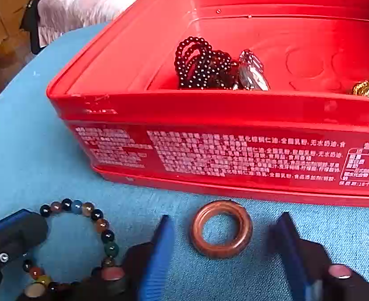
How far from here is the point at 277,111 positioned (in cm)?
8.4

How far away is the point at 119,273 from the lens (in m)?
0.079

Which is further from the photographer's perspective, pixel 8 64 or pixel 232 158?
pixel 8 64

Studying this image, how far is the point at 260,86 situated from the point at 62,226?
149mm

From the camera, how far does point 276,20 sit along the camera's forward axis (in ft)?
0.840

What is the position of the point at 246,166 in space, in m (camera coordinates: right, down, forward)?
(0.026, 0.007, 0.112)

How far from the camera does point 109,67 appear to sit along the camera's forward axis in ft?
0.544

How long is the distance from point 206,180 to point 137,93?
0.055m

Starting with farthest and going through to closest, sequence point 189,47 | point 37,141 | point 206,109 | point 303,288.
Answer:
1. point 37,141
2. point 189,47
3. point 206,109
4. point 303,288

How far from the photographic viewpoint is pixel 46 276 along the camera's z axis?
0.129 meters

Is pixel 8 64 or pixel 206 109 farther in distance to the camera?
pixel 8 64

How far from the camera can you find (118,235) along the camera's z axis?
0.139 m

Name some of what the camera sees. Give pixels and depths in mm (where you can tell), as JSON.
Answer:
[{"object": "dark red bead strand", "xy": [200, 65]}, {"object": "brown ring", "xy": [223, 250]}, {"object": "red tin", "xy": [292, 114], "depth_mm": 83}]

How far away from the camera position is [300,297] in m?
0.067

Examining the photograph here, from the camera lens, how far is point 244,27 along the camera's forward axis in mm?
257

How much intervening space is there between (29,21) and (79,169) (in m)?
1.814

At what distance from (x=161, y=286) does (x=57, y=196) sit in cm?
11.2

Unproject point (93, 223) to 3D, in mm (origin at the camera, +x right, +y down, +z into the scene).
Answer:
(-53, 41, 147)
